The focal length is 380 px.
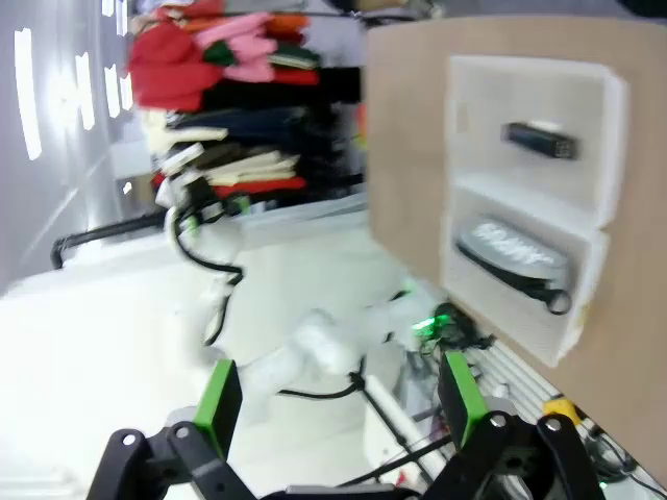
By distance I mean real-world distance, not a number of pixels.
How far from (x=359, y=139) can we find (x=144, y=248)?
147.7 cm

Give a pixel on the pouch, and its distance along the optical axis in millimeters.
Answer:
[511,255], 561 millimeters

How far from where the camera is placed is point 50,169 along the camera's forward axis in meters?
2.745

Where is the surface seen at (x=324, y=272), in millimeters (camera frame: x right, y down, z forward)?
(-60, 95, 2190)

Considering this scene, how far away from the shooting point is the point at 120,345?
1.899 meters

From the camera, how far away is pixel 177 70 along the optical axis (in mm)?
1499

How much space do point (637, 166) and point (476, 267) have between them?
39.1 centimetres

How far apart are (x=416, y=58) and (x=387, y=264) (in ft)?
5.608

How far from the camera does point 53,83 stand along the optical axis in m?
2.868

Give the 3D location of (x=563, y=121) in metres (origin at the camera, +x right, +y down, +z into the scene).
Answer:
(0.330, -0.195, 0.455)

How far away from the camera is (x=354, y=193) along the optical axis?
2.927 meters

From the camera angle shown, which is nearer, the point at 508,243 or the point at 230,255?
the point at 508,243

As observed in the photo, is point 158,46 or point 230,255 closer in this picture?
point 230,255

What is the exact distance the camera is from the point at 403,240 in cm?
94.9

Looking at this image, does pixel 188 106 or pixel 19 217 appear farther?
pixel 19 217

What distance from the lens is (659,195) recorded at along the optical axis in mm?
344

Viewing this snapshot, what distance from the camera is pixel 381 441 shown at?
4.675 ft

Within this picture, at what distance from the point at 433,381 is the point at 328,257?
1128 millimetres

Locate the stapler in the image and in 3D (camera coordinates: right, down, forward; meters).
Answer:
(540, 139), at (0.286, -0.163, 0.457)
